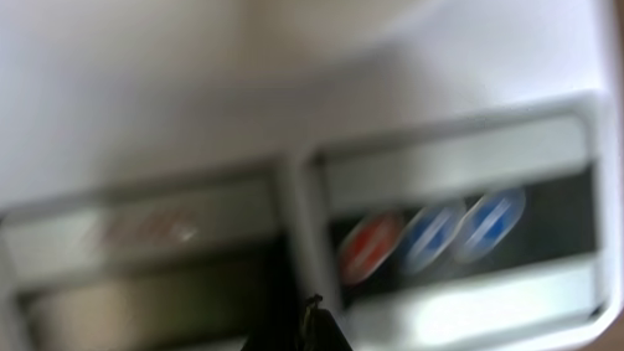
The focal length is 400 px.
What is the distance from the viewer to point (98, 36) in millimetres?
79

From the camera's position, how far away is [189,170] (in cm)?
8.8

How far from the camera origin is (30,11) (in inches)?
3.10

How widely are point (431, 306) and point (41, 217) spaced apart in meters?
0.092

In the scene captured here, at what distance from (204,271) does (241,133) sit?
0.033 metres

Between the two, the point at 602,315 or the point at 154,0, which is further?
the point at 602,315

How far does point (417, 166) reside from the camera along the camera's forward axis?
93mm

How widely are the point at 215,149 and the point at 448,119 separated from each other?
0.172 ft

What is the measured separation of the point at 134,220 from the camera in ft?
0.289

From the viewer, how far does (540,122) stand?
3.70 inches

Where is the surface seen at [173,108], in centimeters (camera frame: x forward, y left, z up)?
(8.6, 3.0, 1.4)

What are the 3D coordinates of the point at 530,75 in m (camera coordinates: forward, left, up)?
(0.093, -0.049, 0.023)

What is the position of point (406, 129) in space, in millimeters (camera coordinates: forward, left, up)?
(91, -21, 10)

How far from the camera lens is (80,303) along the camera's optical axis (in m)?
0.089

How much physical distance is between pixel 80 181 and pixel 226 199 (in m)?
0.032

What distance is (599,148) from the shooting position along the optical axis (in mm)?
96

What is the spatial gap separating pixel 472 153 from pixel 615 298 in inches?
2.15

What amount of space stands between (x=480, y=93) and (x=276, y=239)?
2.23 inches

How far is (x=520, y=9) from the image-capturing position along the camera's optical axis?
92 millimetres
